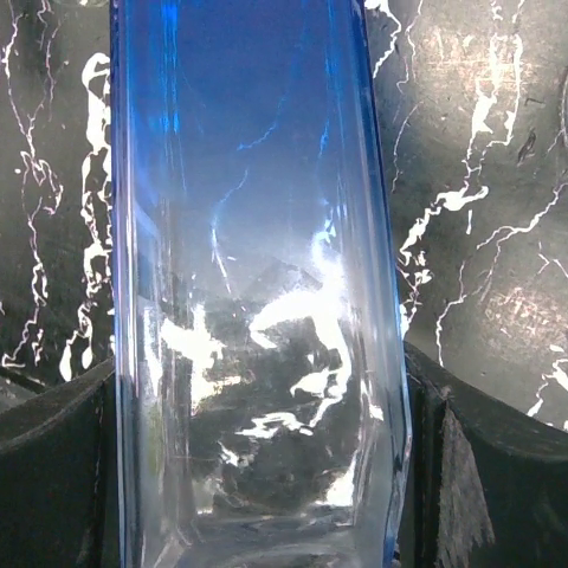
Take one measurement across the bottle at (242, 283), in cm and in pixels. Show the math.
True size ≈ 5.8 cm
Endpoints: (114, 286), (394, 280)
Size in the image = √((394 − 114)² + (286 − 280)²) = 280 px
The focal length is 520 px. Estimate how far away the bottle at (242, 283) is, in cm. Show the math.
Distance from the camera = focal length × true size ÷ size in the image = 520 × 5.8 ÷ 280 = 10.8 cm
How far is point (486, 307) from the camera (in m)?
0.25
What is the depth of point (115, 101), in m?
0.11
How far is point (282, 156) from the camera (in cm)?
10.9
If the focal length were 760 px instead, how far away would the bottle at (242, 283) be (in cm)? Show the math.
Distance from the camera = focal length × true size ÷ size in the image = 760 × 5.8 ÷ 280 = 15.7 cm
